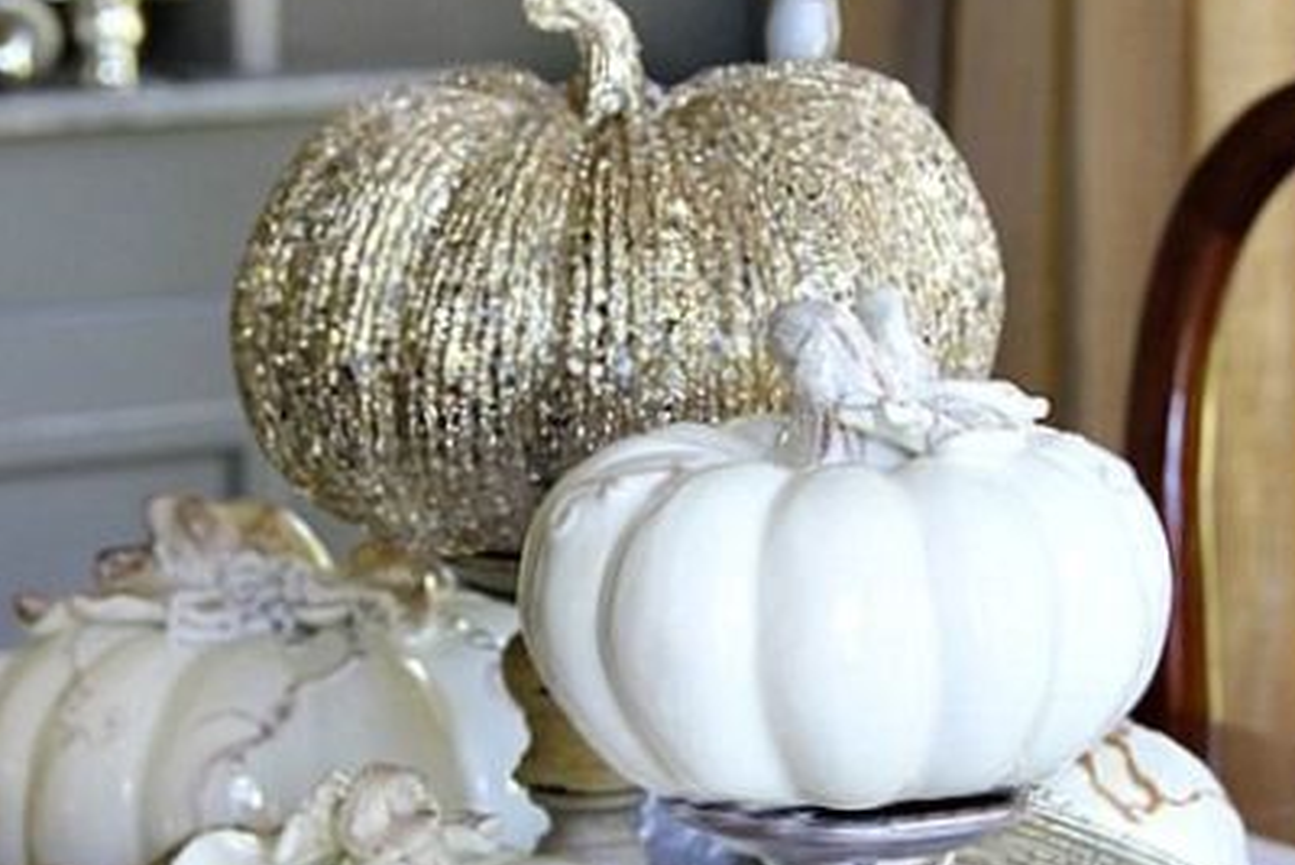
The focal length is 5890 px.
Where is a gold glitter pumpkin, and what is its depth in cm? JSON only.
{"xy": [577, 267], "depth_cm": 168.1}
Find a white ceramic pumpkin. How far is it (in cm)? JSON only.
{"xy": [849, 584], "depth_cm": 146.9}
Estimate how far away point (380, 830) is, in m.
1.589
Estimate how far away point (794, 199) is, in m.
1.684
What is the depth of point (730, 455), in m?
1.525
